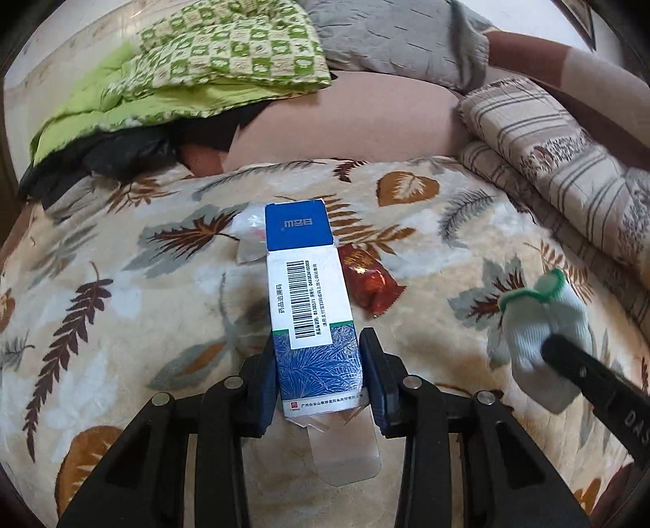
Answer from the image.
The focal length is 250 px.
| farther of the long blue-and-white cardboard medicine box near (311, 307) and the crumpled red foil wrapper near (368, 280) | the crumpled red foil wrapper |
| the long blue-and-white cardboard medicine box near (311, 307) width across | 3.4 centimeters |
